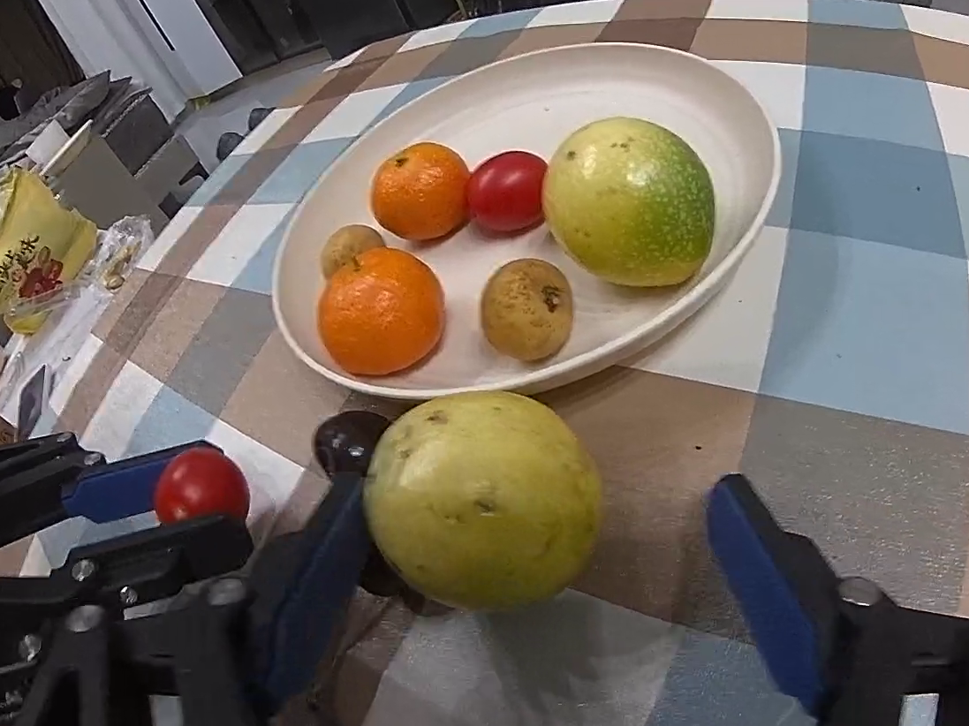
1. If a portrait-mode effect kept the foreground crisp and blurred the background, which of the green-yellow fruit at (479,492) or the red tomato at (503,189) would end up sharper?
The green-yellow fruit.
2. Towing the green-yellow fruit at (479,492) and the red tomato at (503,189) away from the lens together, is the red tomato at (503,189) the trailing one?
No.
